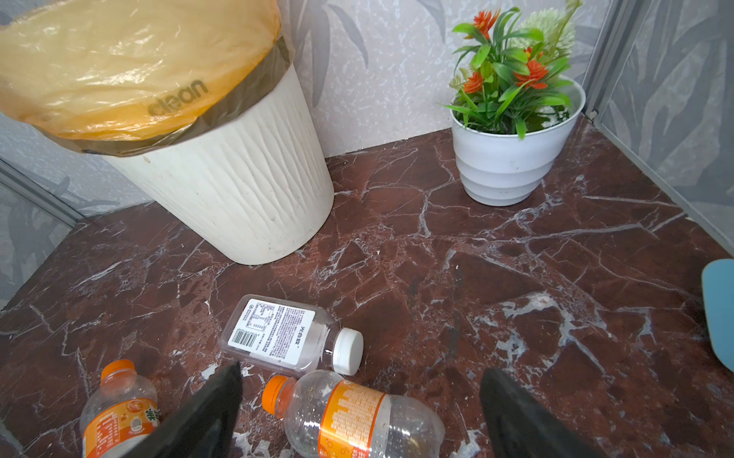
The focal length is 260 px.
need to line the fingers up with the orange-capped bottle @ 118,420, which way, left or right?
A: right B: left
Answer:
B
Which direction, up or down in its own view, must the hand go to point right at the orange-capped bottle @ 118,420?
A: down B: up
Answer:
A
Would the orange-capped bottle @ 118,420 remain out ahead of the end effector after it moves 6.2 cm forward?
A: Yes B: No
Answer:
A
